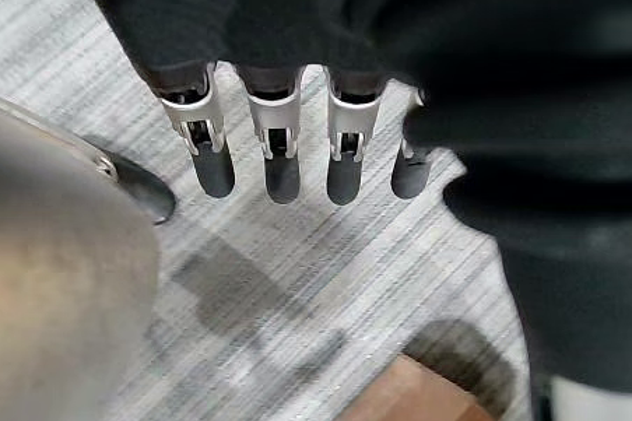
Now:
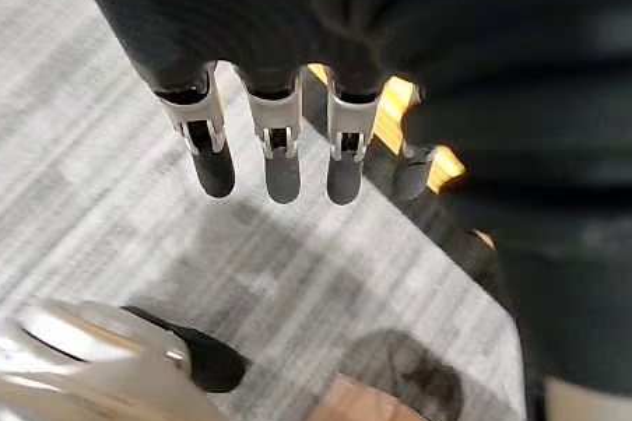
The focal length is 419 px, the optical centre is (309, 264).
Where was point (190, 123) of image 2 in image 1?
on the gripper
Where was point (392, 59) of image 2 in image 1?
on the gripper
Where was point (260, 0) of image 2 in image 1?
on the gripper
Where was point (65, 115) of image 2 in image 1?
hidden
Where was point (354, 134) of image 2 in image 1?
on the gripper
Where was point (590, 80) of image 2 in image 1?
on the gripper
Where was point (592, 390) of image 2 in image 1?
on the gripper
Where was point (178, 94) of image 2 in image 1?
on the gripper
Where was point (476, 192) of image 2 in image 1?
on the gripper
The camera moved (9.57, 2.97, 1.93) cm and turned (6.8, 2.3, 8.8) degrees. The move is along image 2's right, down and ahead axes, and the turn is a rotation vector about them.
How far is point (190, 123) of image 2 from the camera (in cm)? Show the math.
In image 1: it moves with the camera, so can't triangulate
Estimated depth ≈ 13.8 cm
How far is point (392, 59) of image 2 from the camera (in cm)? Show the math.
In image 1: it moves with the camera, so can't triangulate
Estimated depth ≈ 6.4 cm
